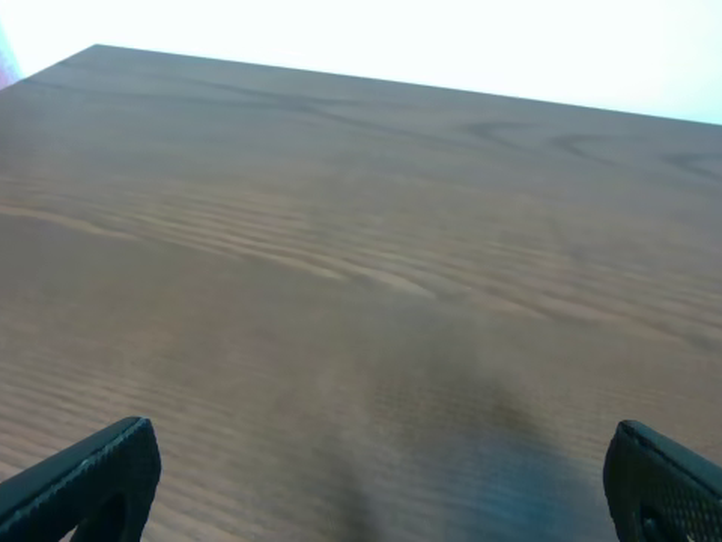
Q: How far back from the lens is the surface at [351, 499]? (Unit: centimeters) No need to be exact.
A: 23
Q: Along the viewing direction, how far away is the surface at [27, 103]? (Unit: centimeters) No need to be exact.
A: 53
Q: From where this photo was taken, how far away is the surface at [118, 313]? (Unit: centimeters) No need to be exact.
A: 31
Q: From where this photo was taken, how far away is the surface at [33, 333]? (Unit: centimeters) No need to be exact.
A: 30
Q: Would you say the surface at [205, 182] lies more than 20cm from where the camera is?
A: yep
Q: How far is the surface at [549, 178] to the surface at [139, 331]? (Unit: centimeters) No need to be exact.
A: 36
